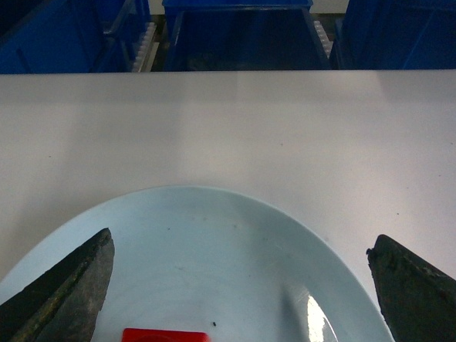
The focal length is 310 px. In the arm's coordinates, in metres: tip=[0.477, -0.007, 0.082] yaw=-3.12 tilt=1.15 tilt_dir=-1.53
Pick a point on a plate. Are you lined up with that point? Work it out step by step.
Plate: at (217, 257)
Where the gripper would land if it went straight down: (237, 290)
Error right in the picture ≈ -0.011 m
Error up in the picture ≈ 0.016 m
Picture right, in the arm's axes = (cos(yaw), sin(yaw)) = (cos(-3.12), sin(-3.12)) = (-1.000, -0.022)
Picture up, in the arm's axes = (-sin(yaw), cos(yaw)) = (0.022, -1.000)
Move = error right * picture right + error up * picture up = -0.011 * (-1.000, -0.022) + 0.016 * (0.022, -1.000) = (0.011, -0.016) m
Target = tip + move = (0.477, -0.007) + (0.011, -0.016) = (0.488, -0.023) m
Distance to move = sqrt(0.011^2 + (-0.016)^2) = 0.019 m
Lined up (within 0.02 m)? 0.019 < 0.02, so yes
